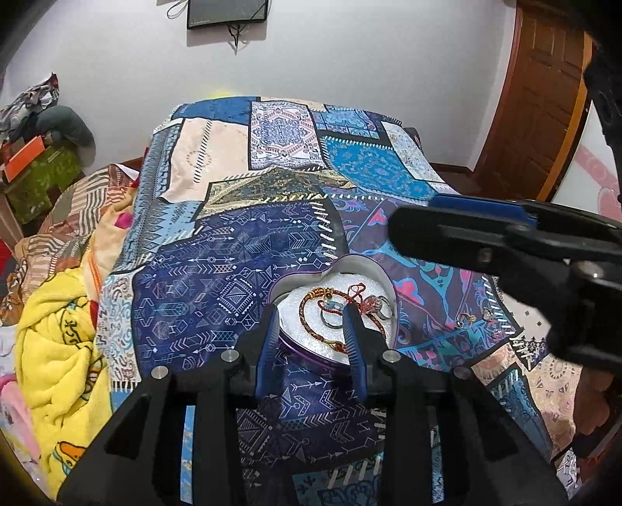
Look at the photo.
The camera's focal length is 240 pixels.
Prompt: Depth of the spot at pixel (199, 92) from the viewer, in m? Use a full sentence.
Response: Relative to the camera, the spot at pixel (199, 92) sits at a depth of 0.973 m.

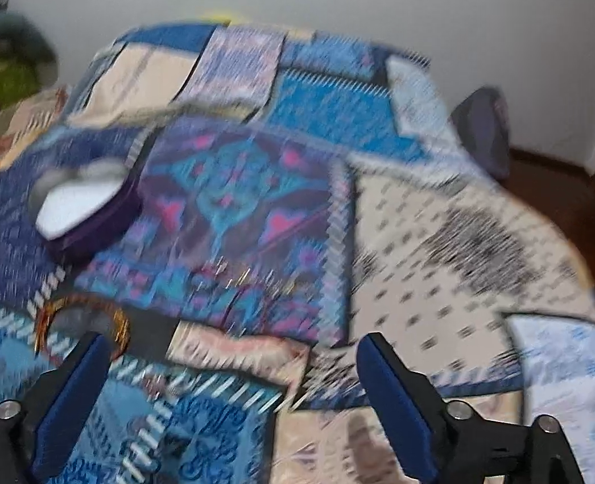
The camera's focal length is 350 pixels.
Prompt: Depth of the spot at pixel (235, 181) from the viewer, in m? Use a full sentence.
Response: Relative to the camera, the spot at pixel (235, 181) sits at a depth of 0.292 m.

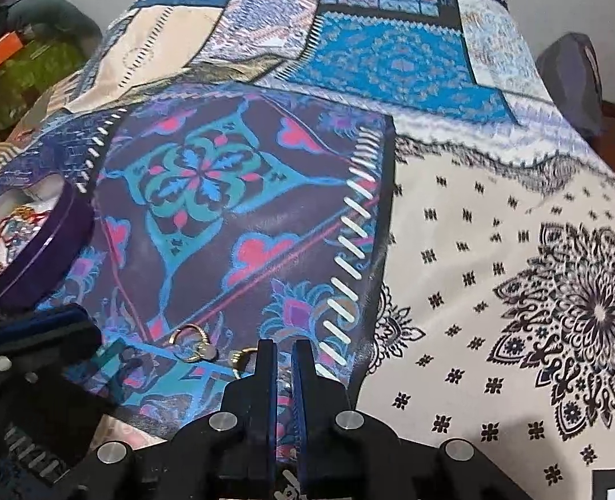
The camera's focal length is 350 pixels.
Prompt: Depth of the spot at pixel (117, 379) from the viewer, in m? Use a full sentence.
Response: Relative to the camera, the spot at pixel (117, 379) sits at a depth of 0.149 m.

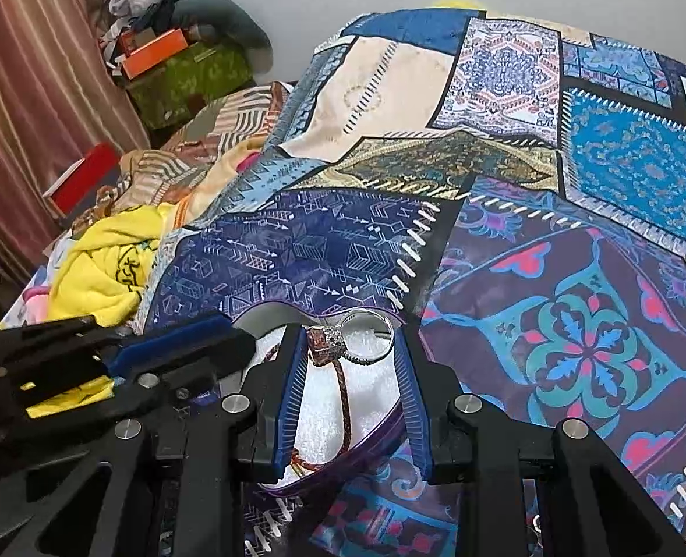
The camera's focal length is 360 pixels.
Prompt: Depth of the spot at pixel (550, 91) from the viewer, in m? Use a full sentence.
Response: Relative to the camera, the spot at pixel (550, 91) sits at a depth of 0.394 m.

